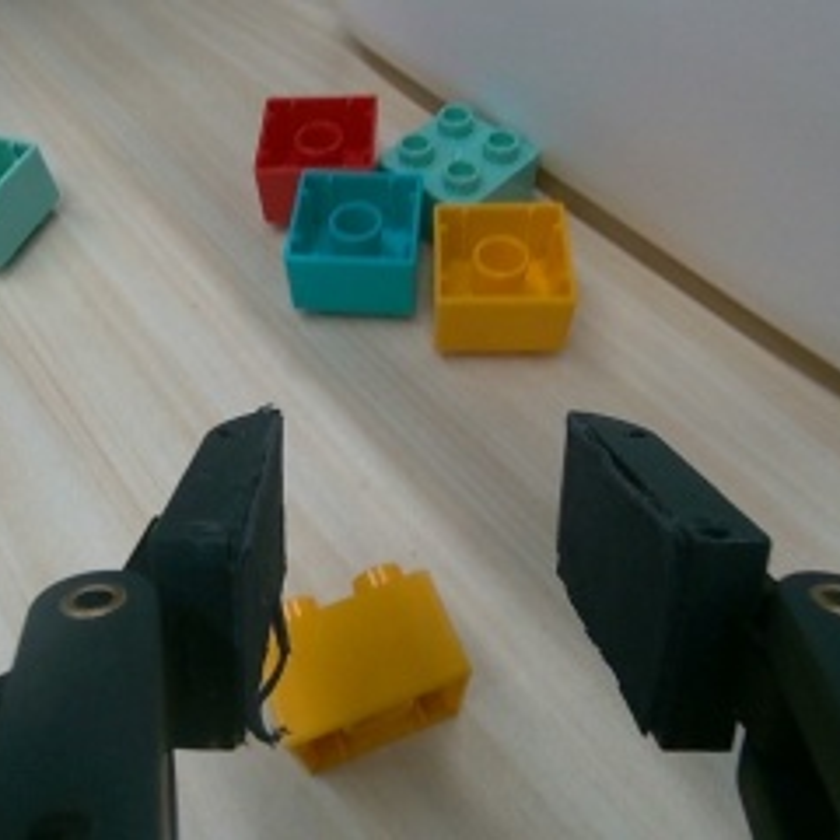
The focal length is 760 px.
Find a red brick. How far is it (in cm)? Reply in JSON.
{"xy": [316, 148], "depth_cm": 21.2}
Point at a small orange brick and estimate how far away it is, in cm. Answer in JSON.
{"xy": [372, 673], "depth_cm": 12.3}
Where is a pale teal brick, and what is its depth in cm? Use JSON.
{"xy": [467, 155], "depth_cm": 20.2}
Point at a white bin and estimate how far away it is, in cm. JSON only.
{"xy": [806, 159], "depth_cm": 14.5}
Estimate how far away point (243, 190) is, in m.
0.228
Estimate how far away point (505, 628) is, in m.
0.154
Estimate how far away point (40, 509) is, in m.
0.175
